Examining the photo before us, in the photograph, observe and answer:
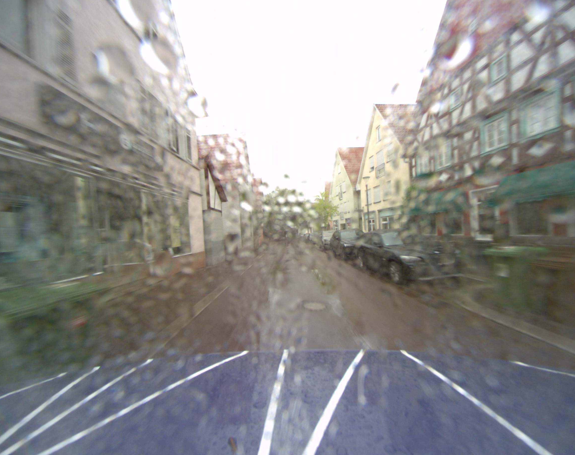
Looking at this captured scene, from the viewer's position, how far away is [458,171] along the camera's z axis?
36.0 ft

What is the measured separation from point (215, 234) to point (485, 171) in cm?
1254

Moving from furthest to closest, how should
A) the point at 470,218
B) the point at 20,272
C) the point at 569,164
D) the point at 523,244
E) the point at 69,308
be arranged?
the point at 470,218 > the point at 523,244 > the point at 569,164 > the point at 20,272 > the point at 69,308

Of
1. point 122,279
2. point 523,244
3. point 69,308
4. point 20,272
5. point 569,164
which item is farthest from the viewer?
point 523,244

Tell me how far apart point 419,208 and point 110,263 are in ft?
46.8

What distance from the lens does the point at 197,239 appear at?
1016 centimetres

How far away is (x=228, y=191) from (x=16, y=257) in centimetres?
1459

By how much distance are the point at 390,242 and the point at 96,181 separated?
9411 mm

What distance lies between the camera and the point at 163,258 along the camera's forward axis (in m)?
8.08

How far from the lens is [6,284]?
3.75 meters

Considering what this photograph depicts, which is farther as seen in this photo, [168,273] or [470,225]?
[470,225]

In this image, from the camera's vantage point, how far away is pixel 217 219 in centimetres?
1232

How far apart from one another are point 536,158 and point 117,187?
42.6 feet

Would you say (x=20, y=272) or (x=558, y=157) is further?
(x=558, y=157)

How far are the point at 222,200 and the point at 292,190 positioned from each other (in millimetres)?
45856

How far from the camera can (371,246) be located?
800 centimetres

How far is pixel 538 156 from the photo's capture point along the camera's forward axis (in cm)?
780

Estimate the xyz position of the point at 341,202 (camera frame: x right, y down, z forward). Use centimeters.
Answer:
(750, -338, 3168)

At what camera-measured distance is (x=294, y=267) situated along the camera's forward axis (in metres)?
10.4

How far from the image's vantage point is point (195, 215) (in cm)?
1011

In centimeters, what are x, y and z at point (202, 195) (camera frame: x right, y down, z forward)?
(-418, -155, 1123)

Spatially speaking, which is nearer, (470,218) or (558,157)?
(558,157)

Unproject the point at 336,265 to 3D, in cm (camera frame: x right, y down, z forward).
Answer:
(230, 178, 1067)
